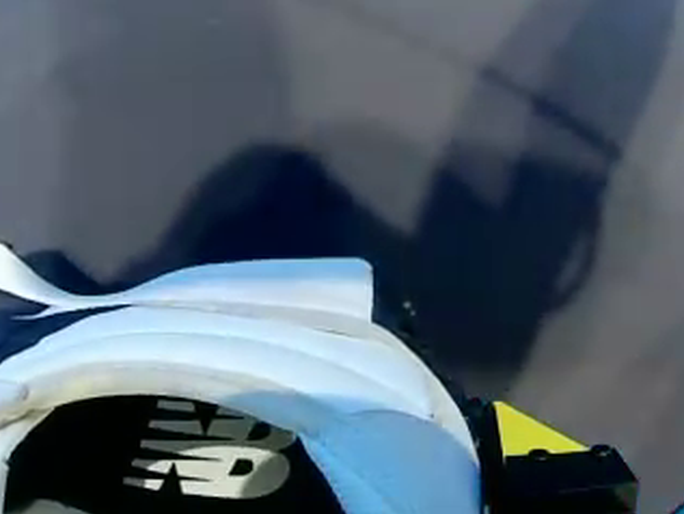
Query: does the spot at pixel (x=294, y=240) sit further than 100 mm away from the lens
Result: yes
Query: How far are the spot at pixel (x=283, y=417) and the spot at pixel (x=178, y=22) from each other? I need it in mm.
Result: 222 mm
Query: What's the distance to the spot at pixel (x=178, y=22) from the camera position? I need it in mm.
Result: 217 mm
Query: Find the distance between the spot at pixel (x=145, y=171) and the camera. I need it in mm.
Result: 214 mm
